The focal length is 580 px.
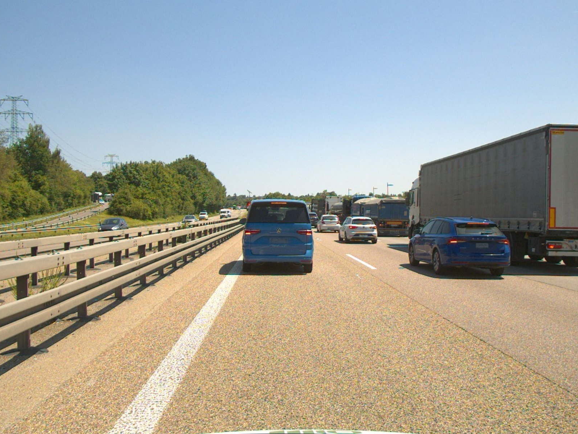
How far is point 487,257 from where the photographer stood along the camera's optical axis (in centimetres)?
1417

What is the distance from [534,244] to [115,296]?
12260 mm

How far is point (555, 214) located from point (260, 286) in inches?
341

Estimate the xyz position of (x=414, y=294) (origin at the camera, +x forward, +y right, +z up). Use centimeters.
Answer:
(1163, 249, -146)

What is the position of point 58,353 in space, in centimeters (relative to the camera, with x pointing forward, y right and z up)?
(659, -261, -147)

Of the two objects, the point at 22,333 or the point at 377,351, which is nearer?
the point at 22,333

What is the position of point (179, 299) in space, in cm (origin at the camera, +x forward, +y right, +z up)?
(1062, -200, -143)

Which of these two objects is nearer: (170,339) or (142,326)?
(170,339)

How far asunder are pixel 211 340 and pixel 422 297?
16.9 ft

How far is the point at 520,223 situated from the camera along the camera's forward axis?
17977 mm

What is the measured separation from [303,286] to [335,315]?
3.73 meters

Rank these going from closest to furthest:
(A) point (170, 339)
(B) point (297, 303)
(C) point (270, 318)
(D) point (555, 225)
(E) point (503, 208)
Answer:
(A) point (170, 339)
(C) point (270, 318)
(B) point (297, 303)
(D) point (555, 225)
(E) point (503, 208)

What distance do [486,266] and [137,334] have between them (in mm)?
9520

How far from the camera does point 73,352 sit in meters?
6.66

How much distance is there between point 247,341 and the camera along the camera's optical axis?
719 centimetres

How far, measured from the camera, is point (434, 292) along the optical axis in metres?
11.8

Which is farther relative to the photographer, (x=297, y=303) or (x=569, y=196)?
(x=569, y=196)

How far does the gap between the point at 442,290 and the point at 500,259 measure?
247 cm

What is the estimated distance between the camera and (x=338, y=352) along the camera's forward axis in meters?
6.67

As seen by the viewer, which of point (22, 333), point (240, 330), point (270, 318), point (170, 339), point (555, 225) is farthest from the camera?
point (555, 225)

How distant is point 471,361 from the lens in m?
6.22

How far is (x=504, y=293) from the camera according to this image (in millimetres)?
11692

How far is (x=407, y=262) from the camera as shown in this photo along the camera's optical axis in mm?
19638
